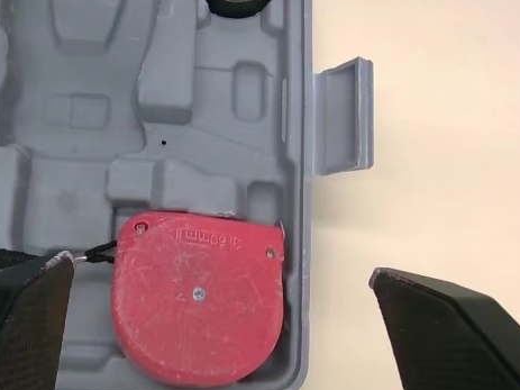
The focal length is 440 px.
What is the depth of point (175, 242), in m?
0.148
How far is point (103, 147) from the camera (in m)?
0.163
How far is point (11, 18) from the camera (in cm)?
16.4
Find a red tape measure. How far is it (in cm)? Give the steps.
Position in the image: (203, 314)
Edges: (112, 295), (284, 306)
Apparent span = √((284 - 112)² + (306 - 295)²) = 172 px
Actual span ≈ 5.8 cm
Distance = focal length · actual span / apparent span = 440 · 5.8 / 172 = 14.8 cm
